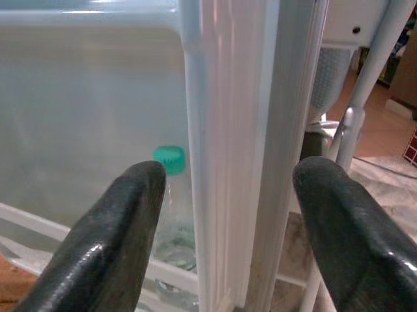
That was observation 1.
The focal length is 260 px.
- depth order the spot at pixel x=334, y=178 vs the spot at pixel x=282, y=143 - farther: the spot at pixel x=282, y=143
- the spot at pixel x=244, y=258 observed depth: 26.9 centimetres
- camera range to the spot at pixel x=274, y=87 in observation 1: 18.4 centimetres
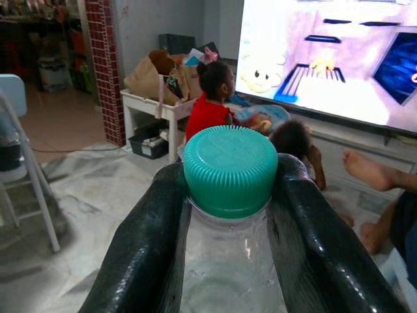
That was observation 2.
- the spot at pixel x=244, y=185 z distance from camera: 7.2 centimetres
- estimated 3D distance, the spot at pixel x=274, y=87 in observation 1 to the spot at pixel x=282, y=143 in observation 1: 4.6 centimetres
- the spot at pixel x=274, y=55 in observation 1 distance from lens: 17.3 centimetres
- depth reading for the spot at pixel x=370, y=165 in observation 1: 109.2 centimetres
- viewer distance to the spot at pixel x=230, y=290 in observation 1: 27.8 centimetres
